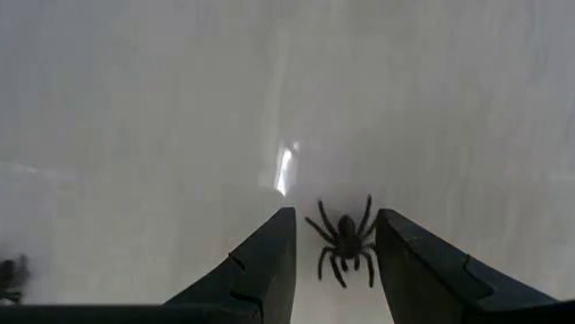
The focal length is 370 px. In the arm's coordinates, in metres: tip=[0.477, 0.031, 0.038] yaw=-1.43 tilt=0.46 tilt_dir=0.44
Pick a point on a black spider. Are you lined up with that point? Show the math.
Black spider: at (346, 237)
Going straight down, the gripper lands at: (348, 223)
Error right in the image ≈ -0.001 m
Error up in the image ≈ -0.005 m
Image right, in the arm's axes = (cos(yaw), sin(yaw)) = (cos(-1.43), sin(-1.43)) = (0.140, -0.990)
Image up, in the arm's axes = (-sin(yaw), cos(yaw)) = (0.990, 0.140)
Move = error right · image right + error up · image up = -0.001 · (0.140, -0.990) + (-0.005) · (0.990, 0.140) = (-0.005, 0.000) m
New position = tip + move = (0.477, 0.031) + (-0.005, 0.000) = (0.472, 0.031) m
Length of the move = √((-0.005)² + 0.000²) = 0.005 m
Lined up (within 0.02 m)? 0.005 < 0.02, so yes
